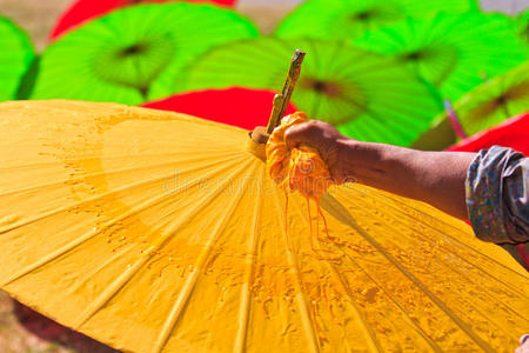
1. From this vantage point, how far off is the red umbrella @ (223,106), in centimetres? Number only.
193.8
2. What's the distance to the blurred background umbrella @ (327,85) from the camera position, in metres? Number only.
2.141
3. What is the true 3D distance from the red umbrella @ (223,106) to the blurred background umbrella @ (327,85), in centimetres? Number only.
36.3
